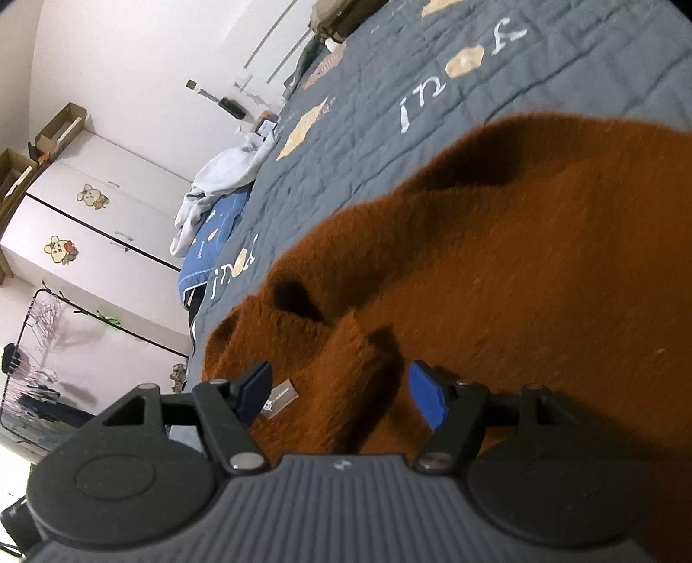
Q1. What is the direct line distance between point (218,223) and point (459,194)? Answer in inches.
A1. 37.9

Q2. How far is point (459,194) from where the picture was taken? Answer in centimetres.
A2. 16.6

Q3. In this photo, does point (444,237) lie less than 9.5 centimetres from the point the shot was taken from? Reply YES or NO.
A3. NO

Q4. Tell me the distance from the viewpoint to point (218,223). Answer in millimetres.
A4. 988

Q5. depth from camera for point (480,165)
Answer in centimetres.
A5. 15.8

